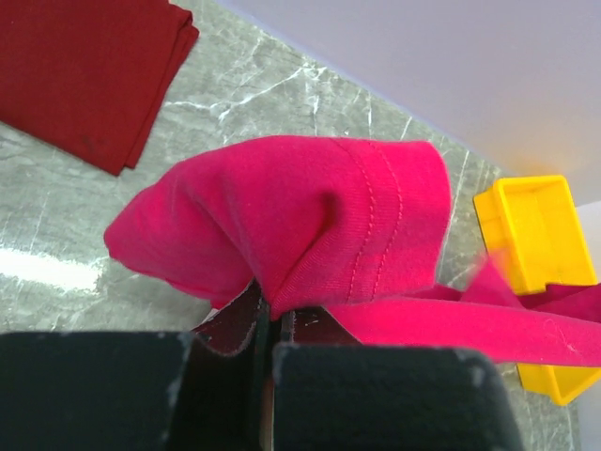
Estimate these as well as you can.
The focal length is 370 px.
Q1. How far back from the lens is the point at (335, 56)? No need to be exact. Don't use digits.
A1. fifty-four centimetres

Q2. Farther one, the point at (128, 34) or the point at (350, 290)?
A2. the point at (128, 34)

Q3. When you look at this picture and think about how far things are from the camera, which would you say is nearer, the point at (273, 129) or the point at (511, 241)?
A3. the point at (273, 129)

